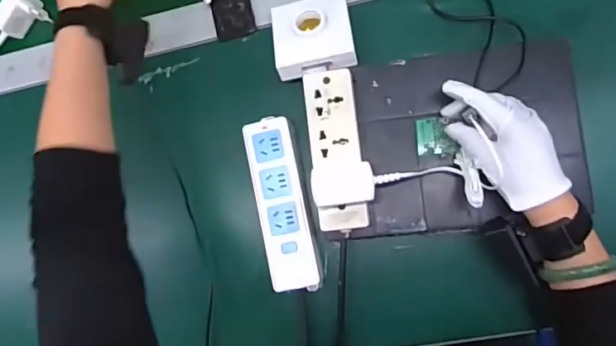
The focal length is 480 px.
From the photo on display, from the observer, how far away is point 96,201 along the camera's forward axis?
1.405 ft

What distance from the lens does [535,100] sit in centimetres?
50.0

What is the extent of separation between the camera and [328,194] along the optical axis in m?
0.474

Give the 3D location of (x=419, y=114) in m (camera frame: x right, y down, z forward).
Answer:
(0.121, -0.063, 0.522)

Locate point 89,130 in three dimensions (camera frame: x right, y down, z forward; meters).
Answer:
(-0.202, -0.040, 0.445)

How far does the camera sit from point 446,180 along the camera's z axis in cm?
51.7

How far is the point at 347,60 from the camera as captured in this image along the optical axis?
0.528 m

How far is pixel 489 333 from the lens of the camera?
524mm

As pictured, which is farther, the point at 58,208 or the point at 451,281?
the point at 451,281

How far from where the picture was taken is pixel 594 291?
1.502ft

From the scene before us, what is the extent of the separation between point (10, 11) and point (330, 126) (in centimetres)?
44.4

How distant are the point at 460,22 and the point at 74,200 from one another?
1.432ft

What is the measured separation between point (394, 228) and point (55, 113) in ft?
1.149

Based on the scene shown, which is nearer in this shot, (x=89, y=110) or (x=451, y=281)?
(x=89, y=110)

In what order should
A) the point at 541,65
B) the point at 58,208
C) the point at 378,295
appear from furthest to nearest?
the point at 378,295 > the point at 541,65 > the point at 58,208

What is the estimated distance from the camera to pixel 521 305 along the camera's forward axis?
502 millimetres

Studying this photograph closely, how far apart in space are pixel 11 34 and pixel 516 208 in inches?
25.25

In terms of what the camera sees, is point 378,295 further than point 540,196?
Yes

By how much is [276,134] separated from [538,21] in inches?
12.11

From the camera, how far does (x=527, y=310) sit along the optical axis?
49.8 centimetres

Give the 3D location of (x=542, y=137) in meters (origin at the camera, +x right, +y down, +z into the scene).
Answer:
(0.224, -0.034, 0.458)

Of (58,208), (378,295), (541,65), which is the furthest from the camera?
(378,295)

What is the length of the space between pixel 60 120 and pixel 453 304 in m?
0.446
